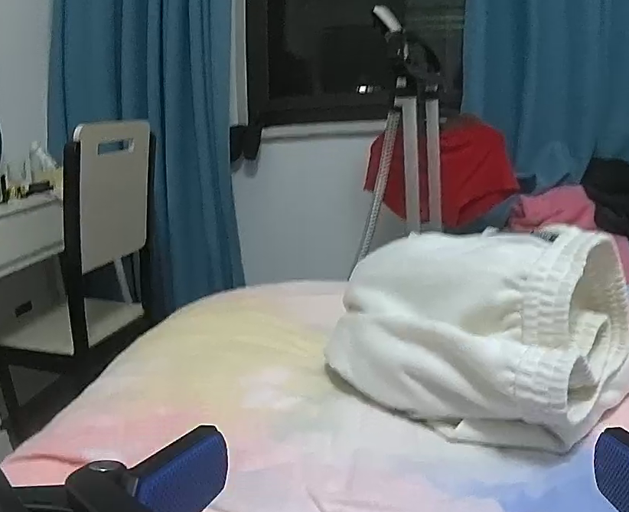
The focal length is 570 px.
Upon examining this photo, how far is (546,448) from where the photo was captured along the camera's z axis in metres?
0.437

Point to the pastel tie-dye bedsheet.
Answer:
[331, 496]

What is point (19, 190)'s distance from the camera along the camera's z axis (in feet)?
5.569

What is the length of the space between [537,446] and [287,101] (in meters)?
1.780

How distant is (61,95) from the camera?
2.031 meters

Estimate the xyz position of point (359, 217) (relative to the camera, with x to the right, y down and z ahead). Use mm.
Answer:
(153, -133, 1964)

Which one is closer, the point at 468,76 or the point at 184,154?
the point at 468,76

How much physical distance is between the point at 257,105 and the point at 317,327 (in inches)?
59.74

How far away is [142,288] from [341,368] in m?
1.281

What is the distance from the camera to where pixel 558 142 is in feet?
5.548

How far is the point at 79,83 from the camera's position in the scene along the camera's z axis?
6.608ft

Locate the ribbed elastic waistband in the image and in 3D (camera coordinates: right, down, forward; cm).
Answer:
[545, 304], at (17.9, 3.7, 41.9)

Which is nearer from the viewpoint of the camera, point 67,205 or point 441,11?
point 67,205

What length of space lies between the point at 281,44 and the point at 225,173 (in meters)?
0.530

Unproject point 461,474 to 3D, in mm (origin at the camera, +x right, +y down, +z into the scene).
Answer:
(113, 173, 420)

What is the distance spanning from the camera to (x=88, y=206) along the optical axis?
1.353m

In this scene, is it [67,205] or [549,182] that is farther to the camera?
[549,182]

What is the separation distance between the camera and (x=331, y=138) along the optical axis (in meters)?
1.939

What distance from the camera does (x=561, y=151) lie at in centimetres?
167.7
